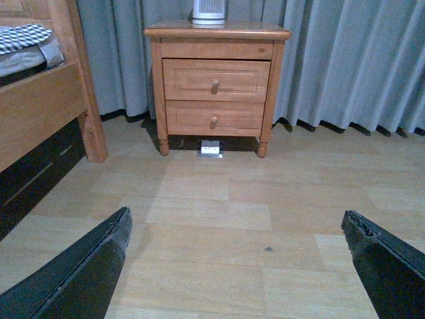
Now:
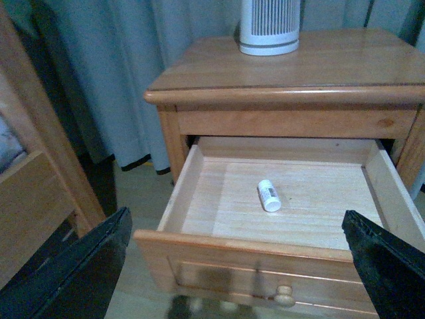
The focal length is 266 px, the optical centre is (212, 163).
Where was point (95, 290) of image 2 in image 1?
on the gripper
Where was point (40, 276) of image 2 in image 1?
on the gripper
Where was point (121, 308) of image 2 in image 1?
hidden
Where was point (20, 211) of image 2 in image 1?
out of view
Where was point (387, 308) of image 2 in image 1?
on the gripper
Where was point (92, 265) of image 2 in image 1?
on the gripper
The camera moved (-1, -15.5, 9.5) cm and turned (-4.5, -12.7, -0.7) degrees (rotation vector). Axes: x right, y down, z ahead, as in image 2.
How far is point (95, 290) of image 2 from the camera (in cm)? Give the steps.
Same point in image 1: it moves with the camera, so can't triangulate
Estimated depth: about 7.7 cm
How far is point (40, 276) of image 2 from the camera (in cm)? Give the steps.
Same point in image 1: it moves with the camera, so can't triangulate
Estimated depth: about 6.5 cm
